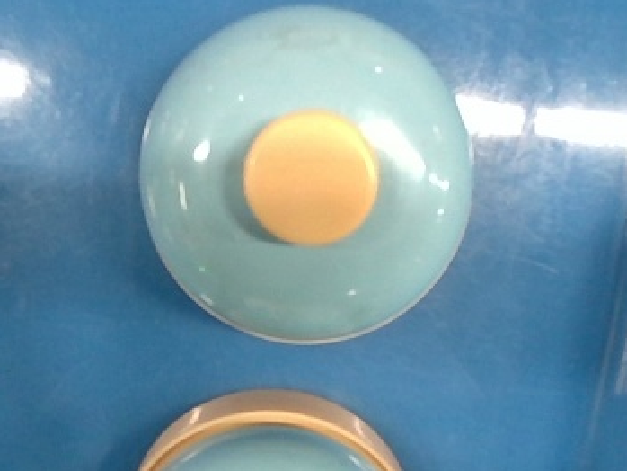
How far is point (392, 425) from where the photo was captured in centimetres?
15.1

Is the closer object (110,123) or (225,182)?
(225,182)

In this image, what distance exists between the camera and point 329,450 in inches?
5.09

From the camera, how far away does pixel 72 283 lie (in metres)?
0.14

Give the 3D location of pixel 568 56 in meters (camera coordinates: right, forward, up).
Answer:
(0.052, 0.144, 0.036)

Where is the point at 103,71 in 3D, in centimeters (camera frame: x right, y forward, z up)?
(-4.2, 14.2, 3.3)

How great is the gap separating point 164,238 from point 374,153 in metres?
0.04

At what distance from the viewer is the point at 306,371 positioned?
0.489ft

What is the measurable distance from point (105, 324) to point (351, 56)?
0.08 m

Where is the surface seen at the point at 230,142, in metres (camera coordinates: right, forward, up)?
(-0.013, 0.107, 0.014)

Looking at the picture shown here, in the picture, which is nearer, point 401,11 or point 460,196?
point 460,196

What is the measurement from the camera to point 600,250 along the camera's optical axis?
0.485ft

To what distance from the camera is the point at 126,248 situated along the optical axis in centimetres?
14.5

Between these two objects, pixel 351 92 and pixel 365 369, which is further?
pixel 365 369

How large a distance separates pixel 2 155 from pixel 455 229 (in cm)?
9.2

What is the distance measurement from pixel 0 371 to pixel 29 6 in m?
0.08

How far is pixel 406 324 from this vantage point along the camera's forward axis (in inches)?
5.83

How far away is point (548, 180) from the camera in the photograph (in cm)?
14.6

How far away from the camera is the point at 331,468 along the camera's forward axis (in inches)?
4.92

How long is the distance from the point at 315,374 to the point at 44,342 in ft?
0.19

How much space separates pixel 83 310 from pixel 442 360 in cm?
7.8
